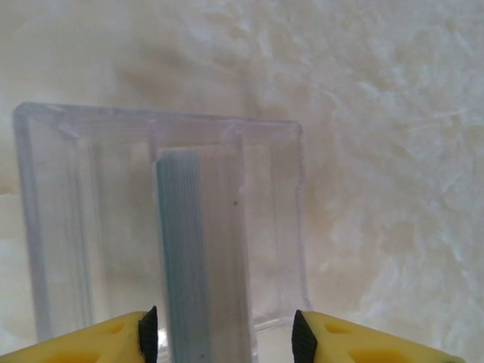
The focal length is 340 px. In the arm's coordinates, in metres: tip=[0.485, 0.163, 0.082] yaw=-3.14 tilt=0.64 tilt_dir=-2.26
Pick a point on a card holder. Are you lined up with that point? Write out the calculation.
Card holder: at (57, 221)
Going straight down, the gripper lands at: (156, 279)
Offset right in the image ≈ -0.042 m
Offset up in the image ≈ 0.027 m
Image right, in the arm's axes = (cos(yaw), sin(yaw)) = (cos(-3.14), sin(-3.14)) = (-1.000, -0.002)
Image up, in the arm's axes = (-sin(yaw), cos(yaw)) = (0.002, -1.000)
Move = offset right × image right + offset up × image up = -0.042 × (-1.000, -0.002) + 0.027 × (0.002, -1.000) = (0.042, -0.027) m
New position = tip + move = (0.485, 0.163) + (0.042, -0.027) = (0.527, 0.136) m
Length of the move = √(0.042² + (-0.027)²) = 0.050 m
Lined up (within 0.02 m)? 0.050 ≥ 0.02, so no
